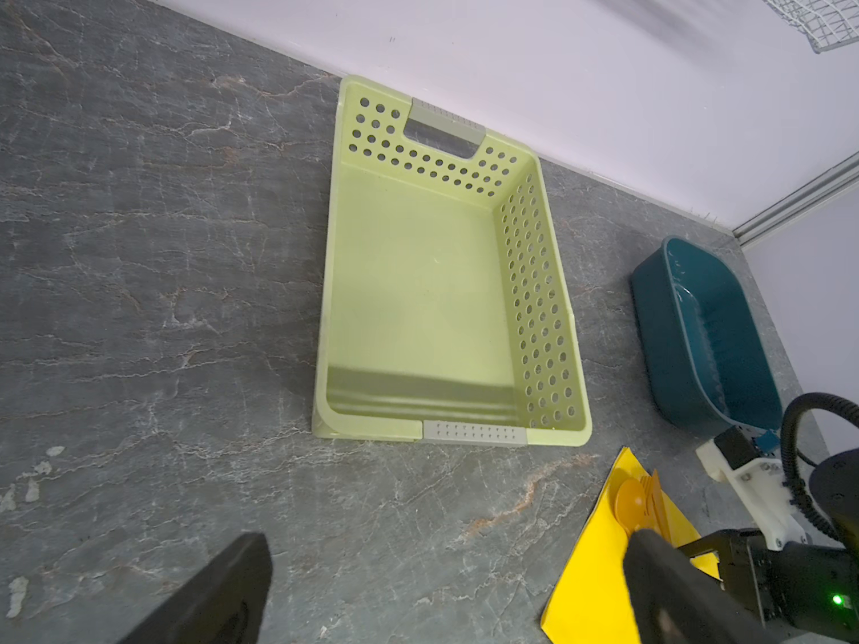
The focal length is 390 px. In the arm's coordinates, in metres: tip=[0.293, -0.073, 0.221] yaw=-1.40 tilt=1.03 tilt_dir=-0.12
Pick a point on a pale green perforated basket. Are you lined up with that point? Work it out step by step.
Pale green perforated basket: at (447, 360)
Going straight down, the gripper lands at: (304, 563)
Gap right in the image ~ 0.104 m
Gap up in the image ~ 0.157 m
Image right, in the arm's axes = (cos(yaw), sin(yaw)) = (cos(-1.40), sin(-1.40)) = (0.170, -0.985)
Image up, in the arm's axes = (-sin(yaw), cos(yaw)) = (0.985, 0.170)
Move = gap right * image right + gap up * image up = 0.104 * (0.170, -0.985) + 0.157 * (0.985, 0.170) = (0.172, -0.076) m
New position = tip + move = (0.293, -0.073) + (0.172, -0.076) = (0.465, -0.149) m
Distance to move = sqrt(0.172**2 + (-0.076)**2) = 0.188 m
Lined up (within 0.02 m)? 0.188 >= 0.02, so no
